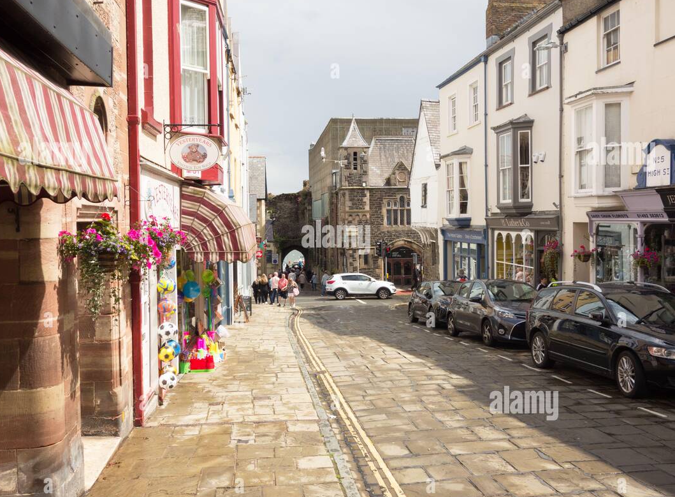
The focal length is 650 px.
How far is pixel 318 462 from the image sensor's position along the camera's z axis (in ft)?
24.0

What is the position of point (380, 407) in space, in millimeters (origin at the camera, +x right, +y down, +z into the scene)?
(667, 2480, 10090)

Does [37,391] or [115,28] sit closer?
[37,391]

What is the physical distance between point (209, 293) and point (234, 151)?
10.4 m

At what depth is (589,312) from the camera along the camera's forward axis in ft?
38.0

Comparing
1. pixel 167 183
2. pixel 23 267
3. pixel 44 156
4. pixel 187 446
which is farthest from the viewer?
pixel 167 183

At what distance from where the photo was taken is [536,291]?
17.5 metres

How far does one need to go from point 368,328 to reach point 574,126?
29.6ft

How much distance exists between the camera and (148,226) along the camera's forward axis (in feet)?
25.6

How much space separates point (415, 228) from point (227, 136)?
21278 millimetres

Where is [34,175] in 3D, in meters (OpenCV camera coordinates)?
(-1.88, -0.45, 4.03)

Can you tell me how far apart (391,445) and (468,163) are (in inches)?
879

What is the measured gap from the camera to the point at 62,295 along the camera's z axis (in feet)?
20.0

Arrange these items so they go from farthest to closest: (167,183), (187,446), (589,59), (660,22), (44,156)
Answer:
(589,59)
(660,22)
(167,183)
(187,446)
(44,156)

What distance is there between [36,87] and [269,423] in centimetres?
585

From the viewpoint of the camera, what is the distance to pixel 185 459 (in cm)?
745

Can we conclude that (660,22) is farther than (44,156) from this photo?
Yes

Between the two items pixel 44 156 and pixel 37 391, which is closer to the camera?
pixel 44 156

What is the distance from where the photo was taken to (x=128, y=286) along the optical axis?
28.9 feet

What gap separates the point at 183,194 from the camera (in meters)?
12.5

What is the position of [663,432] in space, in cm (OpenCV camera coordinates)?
(416, 234, 823)

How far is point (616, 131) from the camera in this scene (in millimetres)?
17382

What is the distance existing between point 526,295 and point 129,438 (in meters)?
12.3
